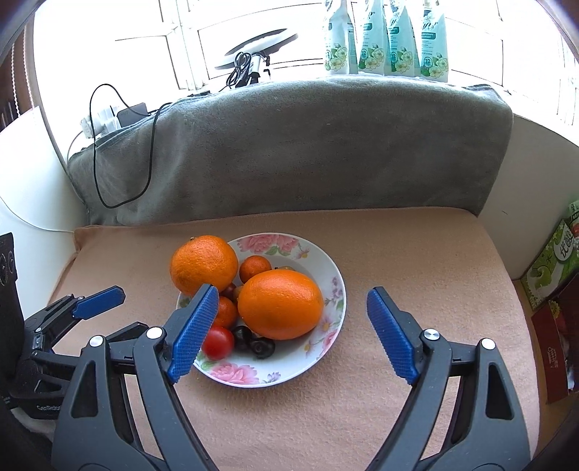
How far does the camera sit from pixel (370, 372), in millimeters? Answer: 162 millimeters
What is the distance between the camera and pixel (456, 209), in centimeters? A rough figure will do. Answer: 28 centimeters
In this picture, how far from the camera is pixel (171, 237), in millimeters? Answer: 343 millimeters
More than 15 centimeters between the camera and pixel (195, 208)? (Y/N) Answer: Y
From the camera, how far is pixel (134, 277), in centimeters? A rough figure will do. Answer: 29 centimeters
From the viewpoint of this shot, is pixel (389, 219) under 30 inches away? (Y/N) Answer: Y
